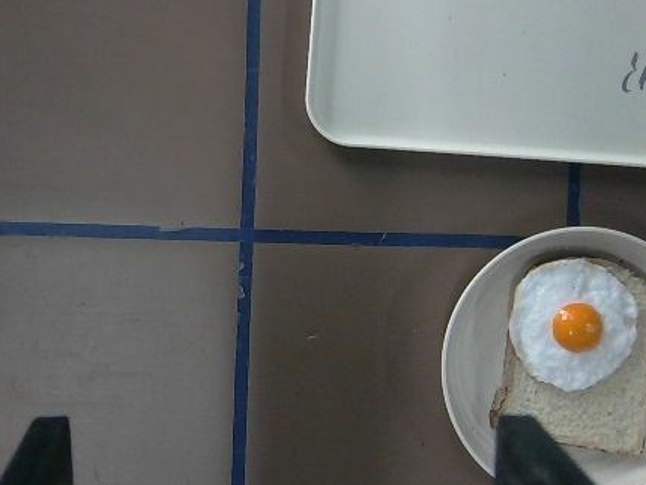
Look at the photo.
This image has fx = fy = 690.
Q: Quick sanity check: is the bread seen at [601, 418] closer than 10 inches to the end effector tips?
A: No.
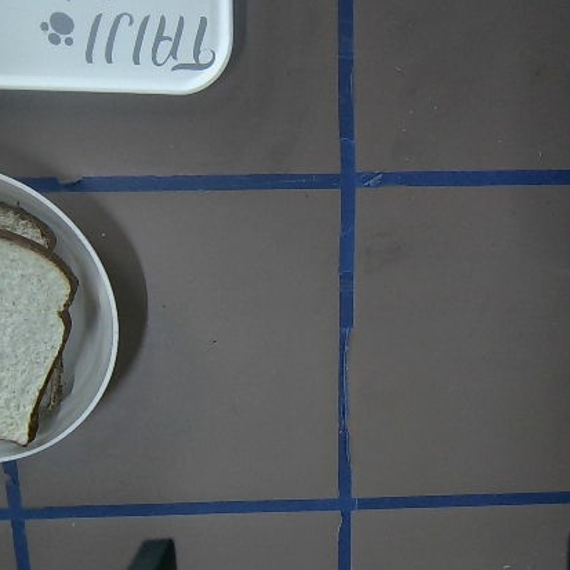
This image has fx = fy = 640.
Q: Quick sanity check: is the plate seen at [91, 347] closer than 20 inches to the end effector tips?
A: Yes.
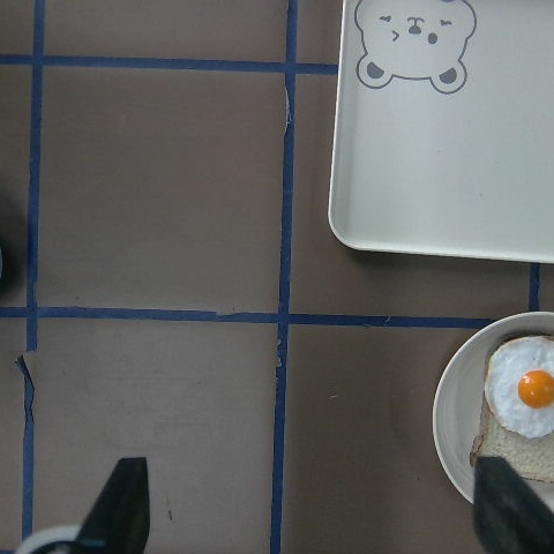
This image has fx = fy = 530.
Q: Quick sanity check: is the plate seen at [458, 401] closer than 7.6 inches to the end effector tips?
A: No.
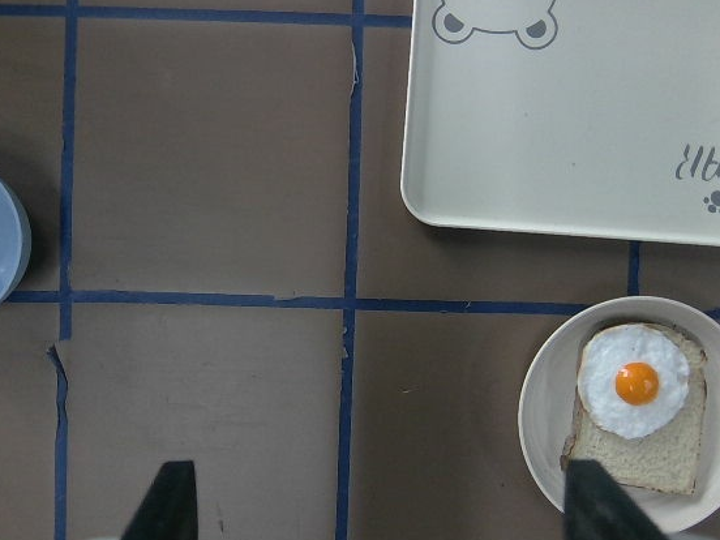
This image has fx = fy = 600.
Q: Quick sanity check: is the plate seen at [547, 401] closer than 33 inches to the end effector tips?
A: Yes.
